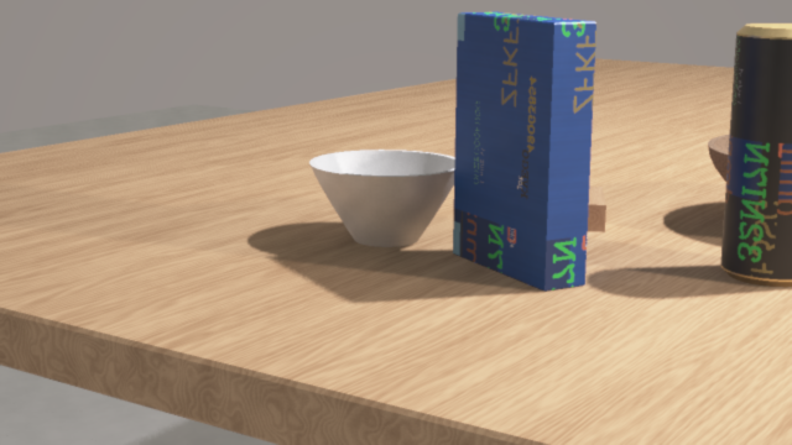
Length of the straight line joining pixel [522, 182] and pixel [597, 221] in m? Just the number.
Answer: 0.142
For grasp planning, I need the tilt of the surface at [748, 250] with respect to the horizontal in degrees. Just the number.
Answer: 90
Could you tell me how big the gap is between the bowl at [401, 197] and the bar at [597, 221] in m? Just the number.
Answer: 0.085
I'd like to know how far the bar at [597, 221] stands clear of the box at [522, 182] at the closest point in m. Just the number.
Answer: 0.078
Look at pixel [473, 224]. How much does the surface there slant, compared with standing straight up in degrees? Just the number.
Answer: 0
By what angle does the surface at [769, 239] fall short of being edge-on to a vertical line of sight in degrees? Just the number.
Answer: 0
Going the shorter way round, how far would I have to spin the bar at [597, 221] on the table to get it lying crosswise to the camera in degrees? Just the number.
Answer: 83
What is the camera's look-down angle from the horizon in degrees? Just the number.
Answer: 13
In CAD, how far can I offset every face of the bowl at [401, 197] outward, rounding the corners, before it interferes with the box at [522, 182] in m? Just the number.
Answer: 0.006
